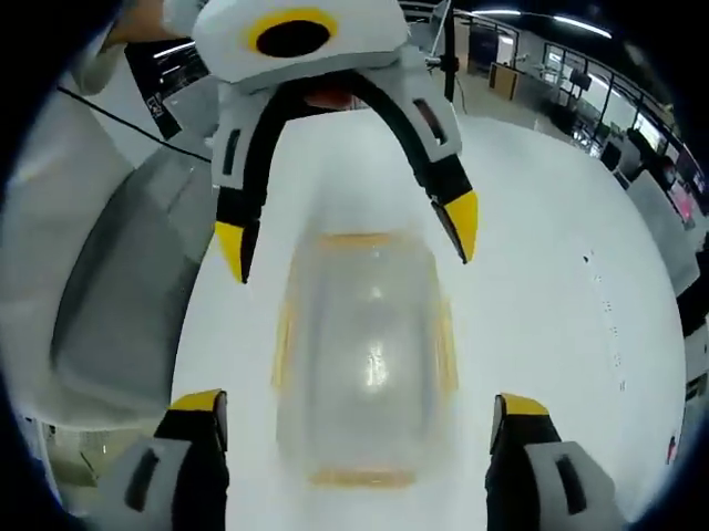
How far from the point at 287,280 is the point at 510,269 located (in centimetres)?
26.8

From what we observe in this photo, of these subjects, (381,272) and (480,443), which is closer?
(480,443)

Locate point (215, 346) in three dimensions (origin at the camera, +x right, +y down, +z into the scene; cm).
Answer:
(-16.1, 7.5, 22.6)

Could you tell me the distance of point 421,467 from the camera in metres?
0.15

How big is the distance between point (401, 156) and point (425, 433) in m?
0.41

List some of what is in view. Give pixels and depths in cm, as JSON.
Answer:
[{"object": "white counter", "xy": [554, 277], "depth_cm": 22.9}]

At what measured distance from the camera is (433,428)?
0.17 m

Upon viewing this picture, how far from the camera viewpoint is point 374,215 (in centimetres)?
29.7

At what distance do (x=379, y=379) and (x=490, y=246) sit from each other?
8.27 inches

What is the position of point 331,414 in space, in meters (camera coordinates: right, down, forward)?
(-0.022, 0.121, 0.188)

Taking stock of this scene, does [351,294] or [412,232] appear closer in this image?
[351,294]

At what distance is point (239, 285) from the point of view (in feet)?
0.86

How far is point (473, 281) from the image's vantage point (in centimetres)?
23.9

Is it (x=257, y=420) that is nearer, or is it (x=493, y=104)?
(x=257, y=420)

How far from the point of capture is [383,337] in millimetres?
219

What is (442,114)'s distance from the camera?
90 mm

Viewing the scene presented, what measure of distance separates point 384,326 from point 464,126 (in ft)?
1.73

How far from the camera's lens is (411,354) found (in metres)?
0.21
